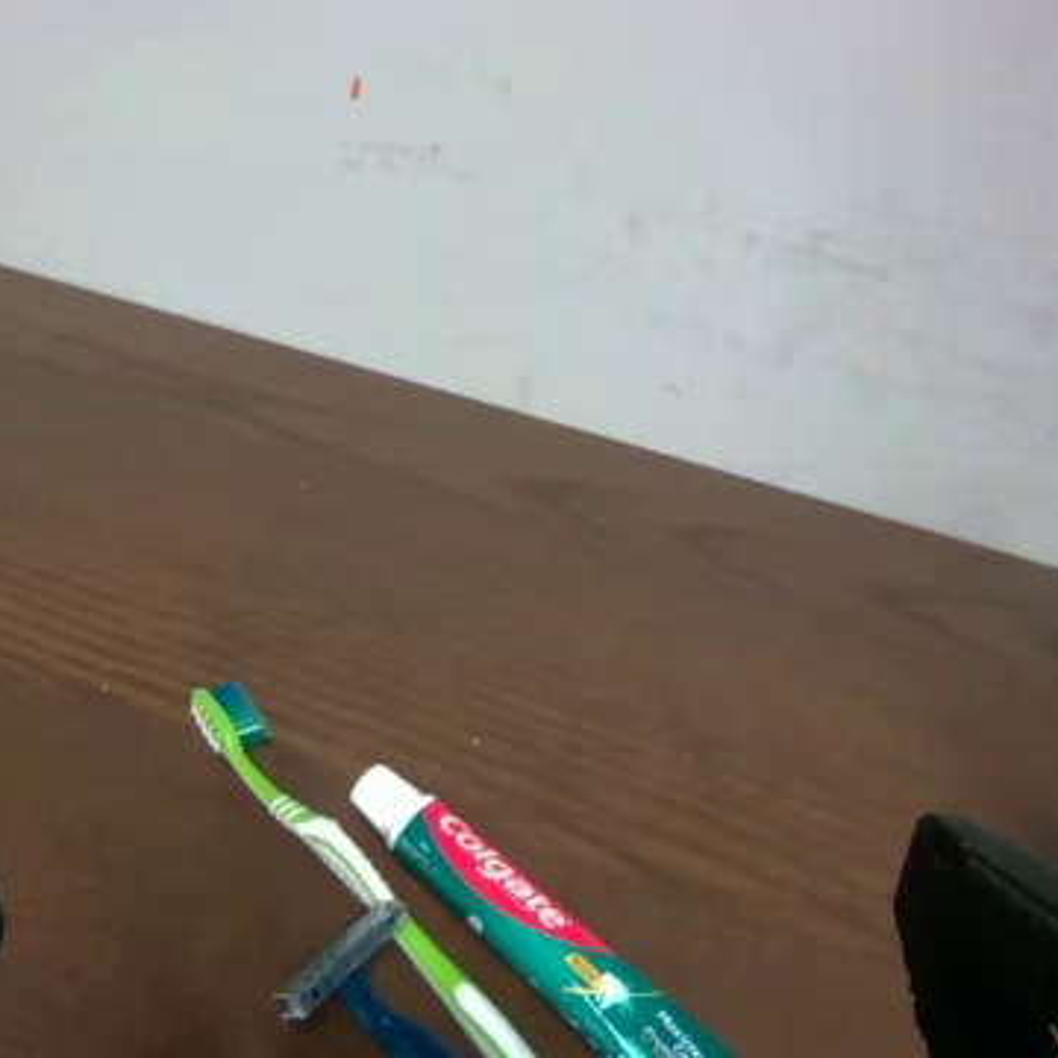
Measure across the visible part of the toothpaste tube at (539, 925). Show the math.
Real size ≈ 2.1 cm
Edges: (509, 961), (557, 905)
Size in the image = √((557 − 509)² + (961 − 905)²) = 74 px
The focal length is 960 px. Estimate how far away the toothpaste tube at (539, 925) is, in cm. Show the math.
Depth = focal length × real size ÷ size in the image = 960 × 2.1 ÷ 74 = 27.2 cm
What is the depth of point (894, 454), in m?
0.58
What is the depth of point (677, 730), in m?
0.39
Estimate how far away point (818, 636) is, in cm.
47.1
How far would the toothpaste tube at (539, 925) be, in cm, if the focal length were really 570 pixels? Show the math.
Depth = focal length × real size ÷ size in the image = 570 × 2.1 ÷ 74 = 16.2 cm
